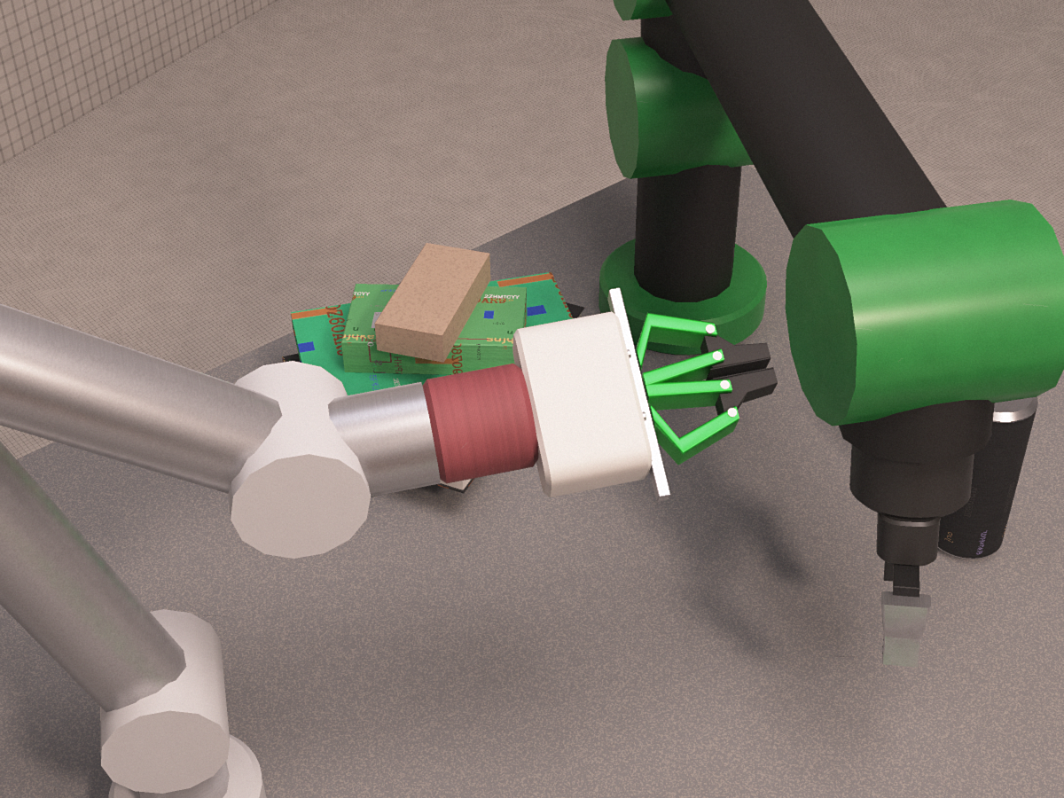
### What is the distance between the camera and the box @ (433, 302), in cm? Answer in a sentence.
The box @ (433, 302) is at a depth of 110.9 cm.

### How far are the point at (587, 389) and the box @ (433, 302) from each other, in cm? Answer in a sentence.
Going straight from the point at (587, 389) to the box @ (433, 302) covers 36.4 cm.

### the camera and the point at (446, 249) less than 300 cm apart?
yes

### Please report the distance between the lens and the point at (676, 413). I need it in cm. Answer in a sentence.
From where the picture was taken, the point at (676, 413) is about 120.1 cm away.

### is the point at (206, 716) closer than 120 cm to the camera
yes

